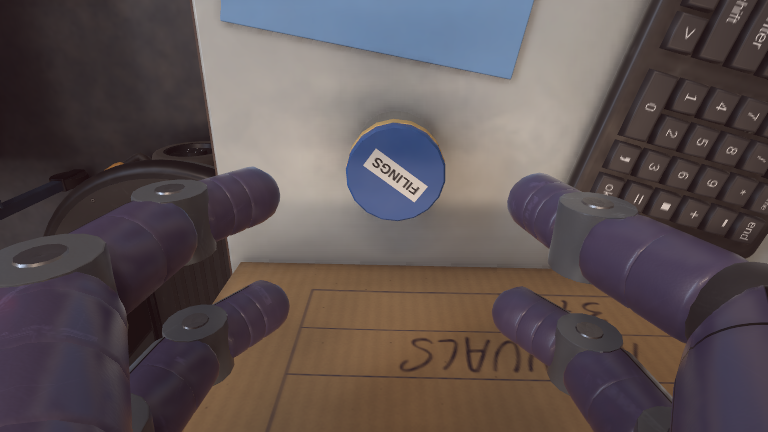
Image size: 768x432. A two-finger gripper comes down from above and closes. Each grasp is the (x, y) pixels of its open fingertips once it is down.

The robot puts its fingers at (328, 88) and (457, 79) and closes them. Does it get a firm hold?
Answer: No

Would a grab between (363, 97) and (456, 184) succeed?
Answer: Yes

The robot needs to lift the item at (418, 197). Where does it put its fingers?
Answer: [[334, 160], [457, 159]]

